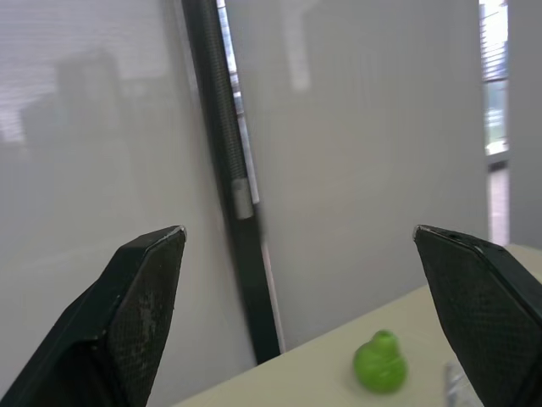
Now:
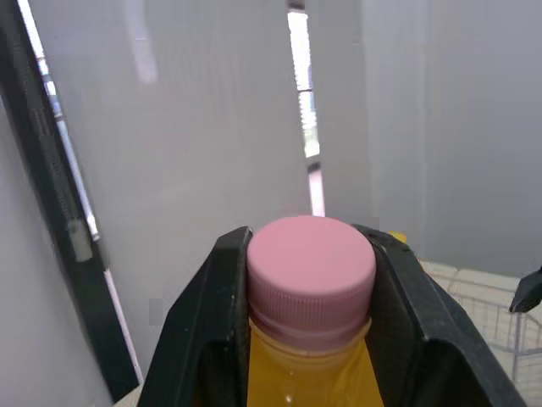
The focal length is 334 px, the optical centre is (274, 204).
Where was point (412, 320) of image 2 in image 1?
on the gripper
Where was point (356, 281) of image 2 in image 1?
out of view
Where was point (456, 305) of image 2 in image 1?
on the gripper
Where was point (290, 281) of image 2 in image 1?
out of view
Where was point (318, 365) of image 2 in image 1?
out of view
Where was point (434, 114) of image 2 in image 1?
out of view
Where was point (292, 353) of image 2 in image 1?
out of view
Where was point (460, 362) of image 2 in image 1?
on the gripper
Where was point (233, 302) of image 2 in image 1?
on the gripper
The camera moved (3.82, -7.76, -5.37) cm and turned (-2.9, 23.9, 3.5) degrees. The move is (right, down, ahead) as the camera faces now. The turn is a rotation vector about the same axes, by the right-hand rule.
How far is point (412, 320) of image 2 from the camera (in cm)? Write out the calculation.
Same point in image 1: it moves with the camera, so can't triangulate
Depth ≈ 6.0 cm
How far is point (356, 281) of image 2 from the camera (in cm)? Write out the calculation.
Same point in image 1: out of view, so can't triangulate
Depth ≈ 6.9 cm
